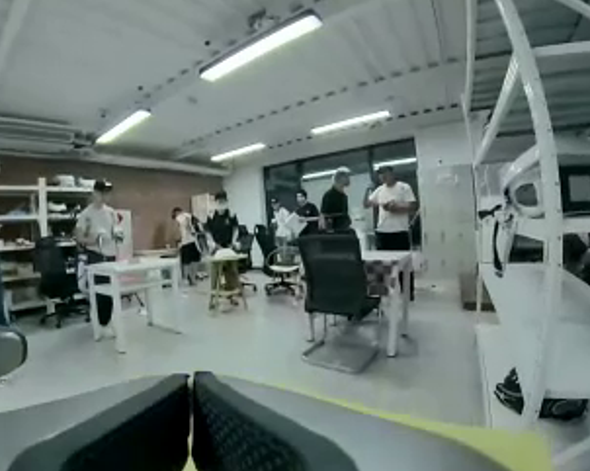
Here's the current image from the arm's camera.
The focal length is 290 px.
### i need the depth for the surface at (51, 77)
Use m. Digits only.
2.142

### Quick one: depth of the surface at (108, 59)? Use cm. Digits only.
223.5

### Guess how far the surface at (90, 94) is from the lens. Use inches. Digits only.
107.6

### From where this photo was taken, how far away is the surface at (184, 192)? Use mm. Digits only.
5410

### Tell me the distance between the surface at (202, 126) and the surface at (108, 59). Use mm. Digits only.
2426

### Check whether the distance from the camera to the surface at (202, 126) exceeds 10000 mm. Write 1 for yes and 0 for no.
0

